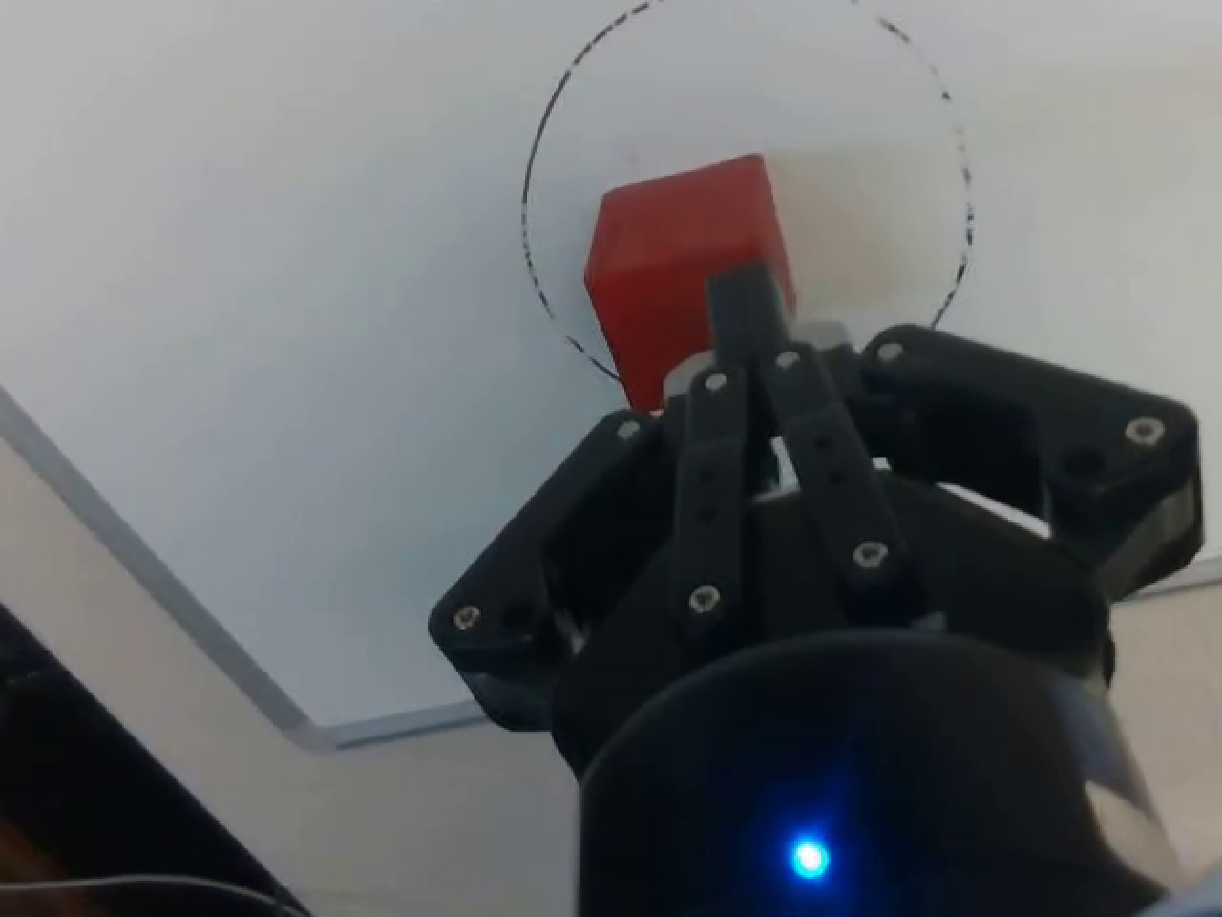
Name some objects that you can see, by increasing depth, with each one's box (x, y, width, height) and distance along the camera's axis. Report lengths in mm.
- red cube: [586, 155, 210, 254], 307 mm
- whiteboard: [0, 0, 1222, 745], 391 mm

